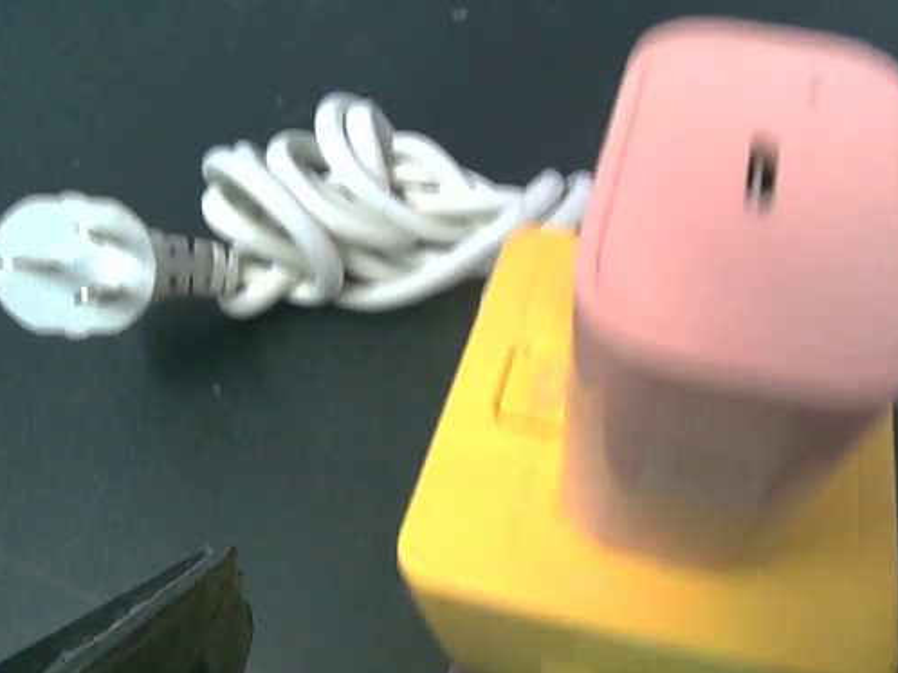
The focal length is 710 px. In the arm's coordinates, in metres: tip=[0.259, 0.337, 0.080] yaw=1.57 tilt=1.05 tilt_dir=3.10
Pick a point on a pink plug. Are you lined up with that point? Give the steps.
Pink plug: at (758, 255)
Going straight down, the gripper lands at: (554, 592)
Gap right in the image ≈ 0.011 m
Gap up in the image ≈ 0.011 m
Image right, in the arm's axes = (cos(yaw), sin(yaw)) = (cos(1.57), sin(1.57)) = (0.001, 1.000)
Image up, in the arm's axes = (-sin(yaw), cos(yaw)) = (-1.000, 0.001)
Move = gap right × image right + gap up × image up = 0.011 × (0.001, 1.000) + 0.011 × (-1.000, 0.001) = (-0.011, 0.011) m
New position = tip + move = (0.259, 0.337) + (-0.011, 0.011) = (0.248, 0.348) m
Distance to move = √((-0.011)² + 0.011²) = 0.016 m
Lined up (within 0.02 m)? 0.016 < 0.02, so yes
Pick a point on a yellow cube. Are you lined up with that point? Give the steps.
Yellow cube: at (632, 580)
Going straight down, the gripper lands at: (554, 592)
Gap right in the image ≈ 0.007 m
Gap up in the image ≈ -0.004 m
Image right, in the arm's axes = (cos(yaw), sin(yaw)) = (cos(1.57), sin(1.57)) = (0.001, 1.000)
Image up, in the arm's axes = (-sin(yaw), cos(yaw)) = (-1.000, 0.001)
Move = gap right × image right + gap up × image up = 0.007 × (0.001, 1.000) + (-0.004) × (-1.000, 0.001) = (0.004, 0.007) m
New position = tip + move = (0.259, 0.337) + (0.004, 0.007) = (0.263, 0.344) m
Distance to move = √(0.004² + 0.007²) = 0.008 m
Lined up (within 0.02 m)? 0.008 < 0.02, so yes
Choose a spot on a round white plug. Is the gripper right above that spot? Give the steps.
Round white plug: at (64, 264)
Going straight down, the gripper lands at: (554, 592)
Gap right in the image ≈ -0.111 m
Gap up in the image ≈ 0.079 m
Image right, in the arm's axes = (cos(yaw), sin(yaw)) = (cos(1.57), sin(1.57)) = (0.001, 1.000)
Image up, in the arm's axes = (-sin(yaw), cos(yaw)) = (-1.000, 0.001)
Move = gap right × image right + gap up × image up = -0.111 × (0.001, 1.000) + 0.079 × (-1.000, 0.001) = (-0.079, -0.111) m
New position = tip + move = (0.259, 0.337) + (-0.079, -0.111) = (0.180, 0.226) m
Distance to move = √((-0.079)² + (-0.111)²) = 0.136 m
Lined up (within 0.02 m)? 0.136 ≥ 0.02, so no
